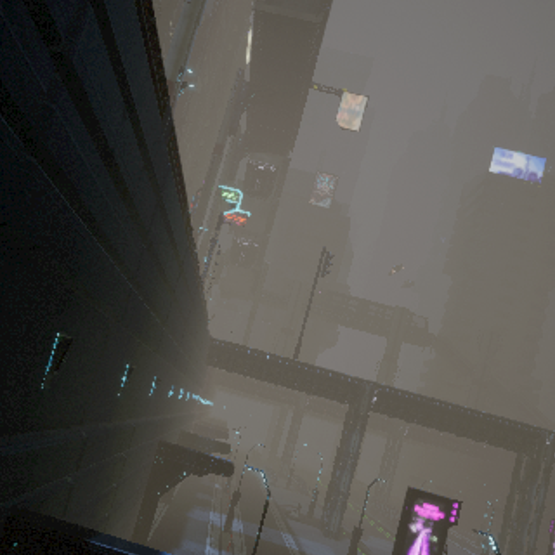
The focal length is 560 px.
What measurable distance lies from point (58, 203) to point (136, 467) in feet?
48.8

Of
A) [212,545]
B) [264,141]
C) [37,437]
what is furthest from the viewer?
[264,141]

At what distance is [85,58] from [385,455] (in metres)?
79.9

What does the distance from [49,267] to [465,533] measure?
82.0m

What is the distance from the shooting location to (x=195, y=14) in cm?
3015

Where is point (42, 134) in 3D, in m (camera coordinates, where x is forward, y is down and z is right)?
(5.56, -1.45, -2.43)

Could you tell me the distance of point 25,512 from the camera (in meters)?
7.21

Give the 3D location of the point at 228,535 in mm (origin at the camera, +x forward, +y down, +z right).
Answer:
(31477, 15345, -2987)

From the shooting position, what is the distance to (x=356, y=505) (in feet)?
240

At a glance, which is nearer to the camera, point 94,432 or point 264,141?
point 94,432

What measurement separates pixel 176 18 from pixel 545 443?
44202mm

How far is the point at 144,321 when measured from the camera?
533 inches

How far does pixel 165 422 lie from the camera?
2501 cm

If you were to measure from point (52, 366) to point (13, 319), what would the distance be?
70.9 inches

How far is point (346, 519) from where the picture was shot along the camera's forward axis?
6208cm

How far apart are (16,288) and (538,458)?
4555 cm

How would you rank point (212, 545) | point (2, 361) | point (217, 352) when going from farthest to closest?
point (217, 352)
point (212, 545)
point (2, 361)

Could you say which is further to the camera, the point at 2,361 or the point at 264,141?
the point at 264,141

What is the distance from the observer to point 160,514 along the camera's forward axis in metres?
31.4

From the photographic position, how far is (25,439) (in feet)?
24.5

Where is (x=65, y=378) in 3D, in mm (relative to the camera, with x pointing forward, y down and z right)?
(8781, 1709, -3587)

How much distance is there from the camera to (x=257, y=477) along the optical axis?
67.3m

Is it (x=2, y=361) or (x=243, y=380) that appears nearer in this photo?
(x=2, y=361)
